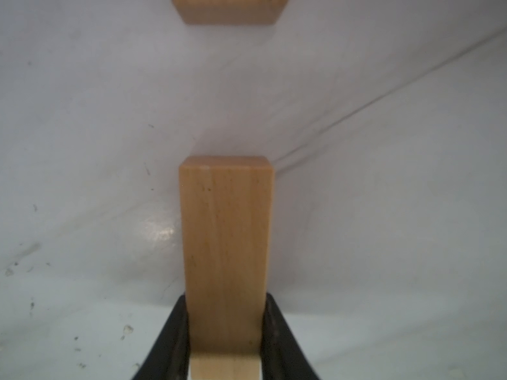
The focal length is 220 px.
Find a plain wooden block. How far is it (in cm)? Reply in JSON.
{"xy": [216, 14], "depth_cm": 6.3}
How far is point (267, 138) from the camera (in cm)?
7.5
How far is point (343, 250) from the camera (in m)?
0.087
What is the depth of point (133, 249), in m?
0.091
